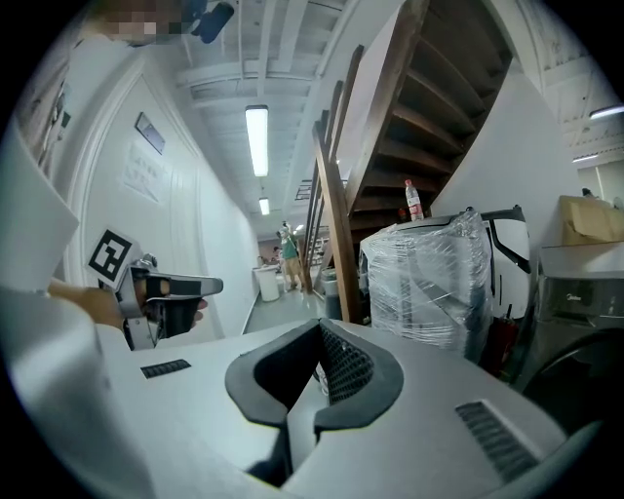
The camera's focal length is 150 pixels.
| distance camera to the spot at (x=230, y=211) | 2.34 meters. |
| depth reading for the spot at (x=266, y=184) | 3.06 meters. |
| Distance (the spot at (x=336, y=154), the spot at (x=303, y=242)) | 2.10 meters. |
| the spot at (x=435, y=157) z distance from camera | 1.08 meters. |
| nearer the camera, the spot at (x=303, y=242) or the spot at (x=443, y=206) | The spot at (x=443, y=206). |
